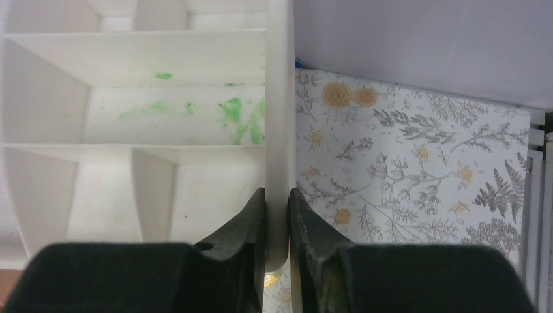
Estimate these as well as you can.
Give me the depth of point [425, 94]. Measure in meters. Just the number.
0.380
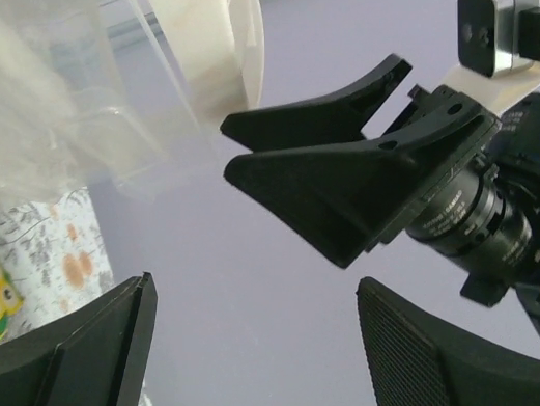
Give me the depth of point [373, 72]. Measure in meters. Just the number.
0.291
